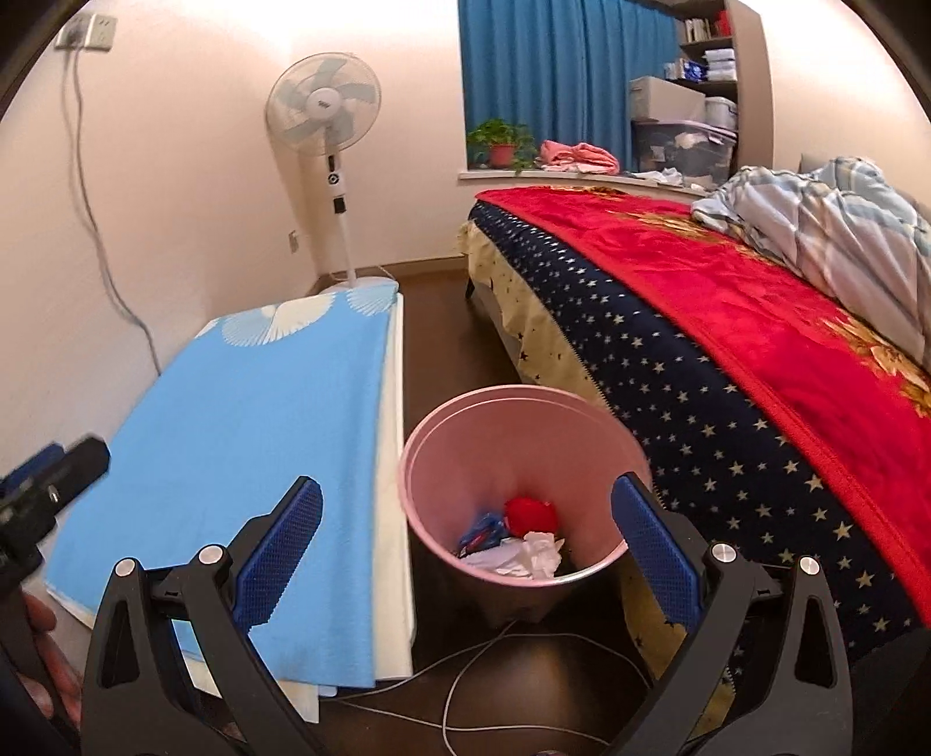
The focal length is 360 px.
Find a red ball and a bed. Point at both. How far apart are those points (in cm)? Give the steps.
Red ball: pixel (529, 512), depth ≈ 48.7 cm
Bed: pixel (727, 325), depth ≈ 26.2 cm
Difference across the image ≈ 28.2 cm
Depth difference = 48.7 - 26.2 = 22.5 cm
Total distance = √(difference across the image² + depth difference²) = √(28.2² + 22.5²) = 36.1 cm
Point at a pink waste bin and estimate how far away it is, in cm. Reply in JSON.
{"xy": [512, 400], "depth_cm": 43.4}
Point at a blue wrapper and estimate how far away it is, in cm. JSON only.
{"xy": [479, 532], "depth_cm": 49.4}
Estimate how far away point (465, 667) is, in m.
0.396
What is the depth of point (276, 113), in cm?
90.6
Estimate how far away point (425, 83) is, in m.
1.190
